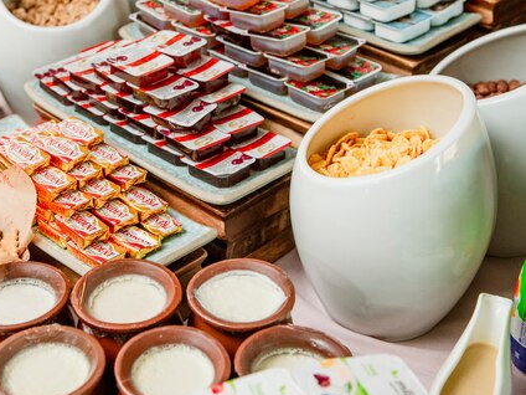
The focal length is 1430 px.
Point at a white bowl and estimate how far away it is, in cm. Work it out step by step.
Position in the image: (397, 210)
Edge pixels: (365, 332), (437, 76)
Size in pixels = sqrt((437 - 365)**2 + (332 - 76)**2) = 266 px
True size ~ 21.9 cm
Distance = focal length * true size / size in pixels = 1430 * 21.9 / 266 = 117.7 cm
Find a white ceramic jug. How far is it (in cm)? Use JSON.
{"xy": [479, 375], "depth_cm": 110.7}
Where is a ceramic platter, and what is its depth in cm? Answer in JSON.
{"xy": [41, 242], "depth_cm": 126.2}
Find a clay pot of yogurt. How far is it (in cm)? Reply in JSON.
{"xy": [10, 306], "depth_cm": 115.2}
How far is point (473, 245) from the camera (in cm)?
119.5
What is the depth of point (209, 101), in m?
1.34
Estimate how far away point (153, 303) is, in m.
1.14
